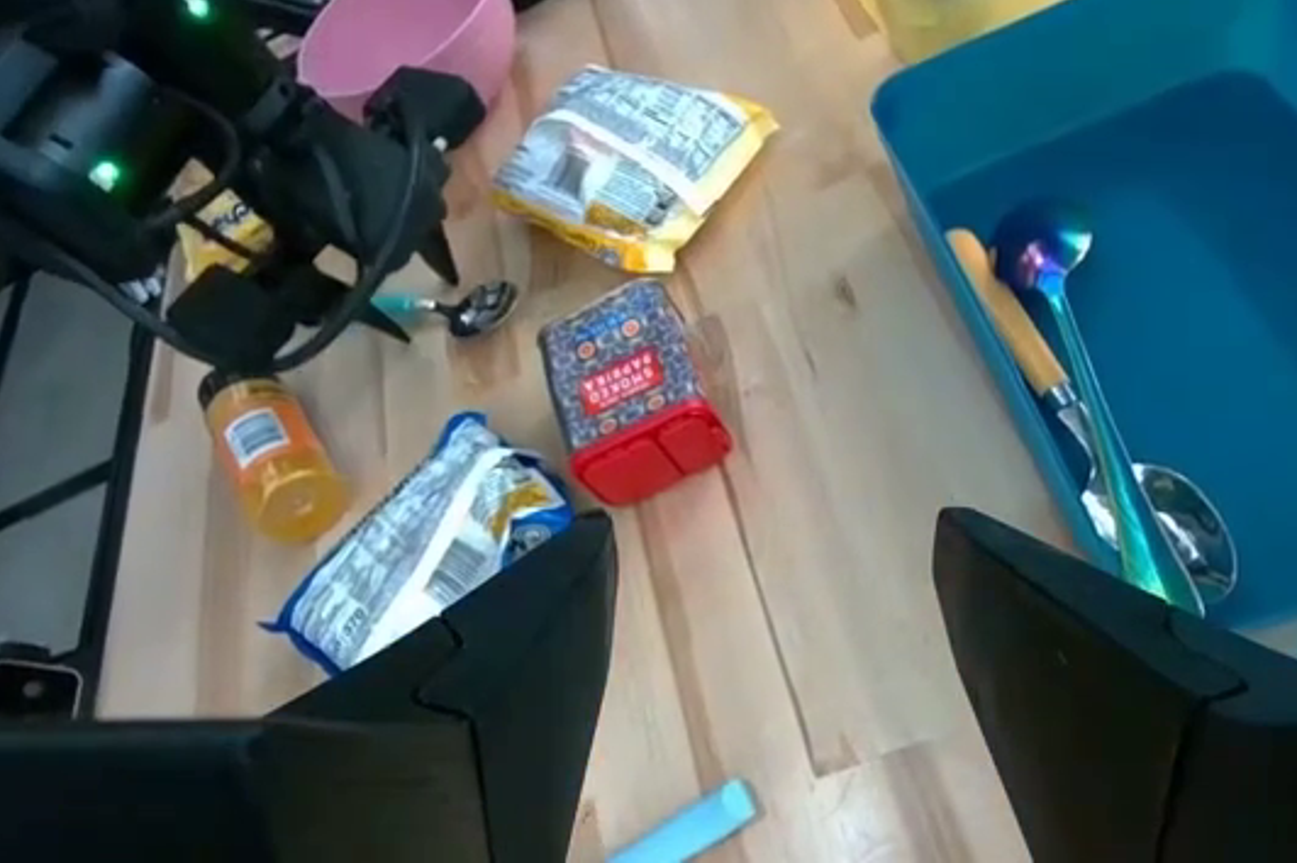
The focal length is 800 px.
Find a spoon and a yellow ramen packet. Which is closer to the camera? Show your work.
Spoon: pixel (1186, 510), depth ~ 27.5 cm
Yellow ramen packet: pixel (642, 145), depth ~ 41.7 cm
Compare the depths: 27.5 < 41.7
Closer to the camera: spoon
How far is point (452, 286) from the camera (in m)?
0.476
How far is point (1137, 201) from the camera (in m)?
0.353
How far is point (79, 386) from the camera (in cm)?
209.4
